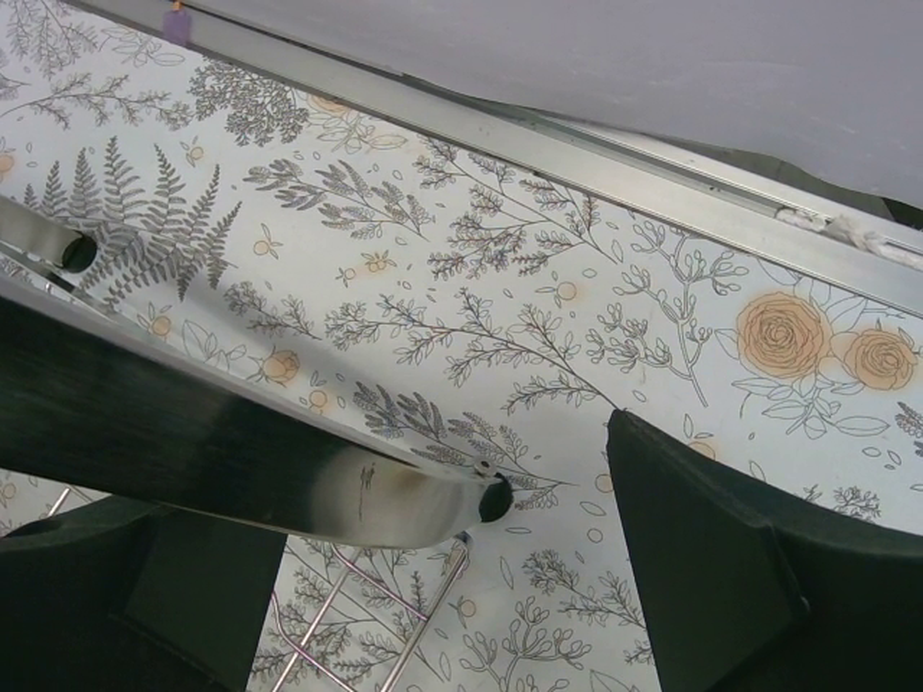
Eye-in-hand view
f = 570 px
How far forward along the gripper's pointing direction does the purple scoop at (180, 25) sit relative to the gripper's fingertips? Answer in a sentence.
In the gripper's forward direction, the gap from the tips to the purple scoop at (180, 25) measures 296 millimeters.
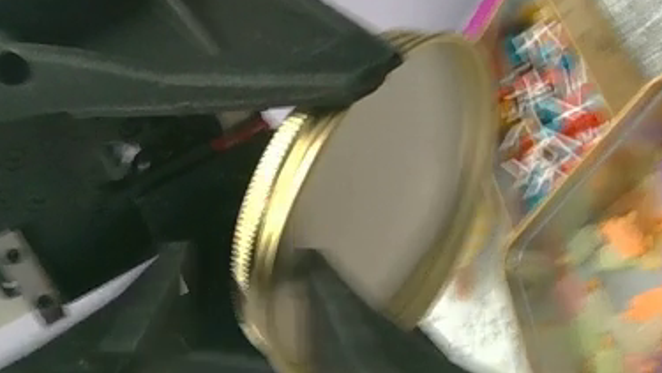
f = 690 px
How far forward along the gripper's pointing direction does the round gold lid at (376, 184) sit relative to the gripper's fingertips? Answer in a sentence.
In the gripper's forward direction, the gap from the tips to the round gold lid at (376, 184) measures 22 millimeters.
